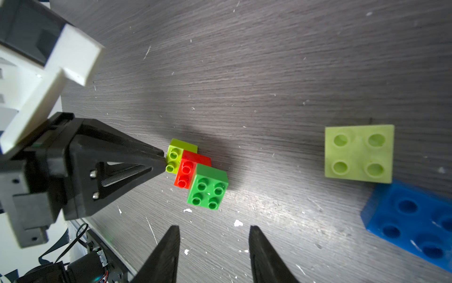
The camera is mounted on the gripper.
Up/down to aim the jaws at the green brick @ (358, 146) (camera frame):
up
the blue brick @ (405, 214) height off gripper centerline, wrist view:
15 millimeters up
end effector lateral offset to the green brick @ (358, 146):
85 millimeters to the right
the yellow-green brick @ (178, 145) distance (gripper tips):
105 millimeters
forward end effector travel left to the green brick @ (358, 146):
23 millimeters
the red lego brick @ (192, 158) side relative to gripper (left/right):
left
